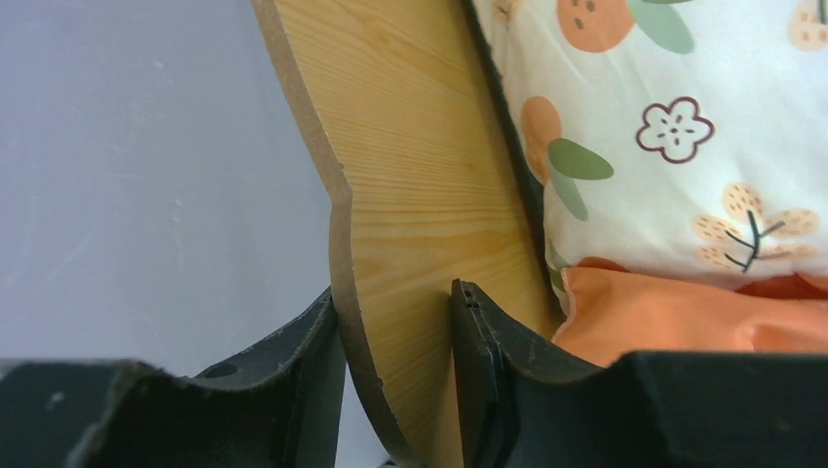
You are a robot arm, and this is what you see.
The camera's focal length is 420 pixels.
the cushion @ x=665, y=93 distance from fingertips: 11.8 cm
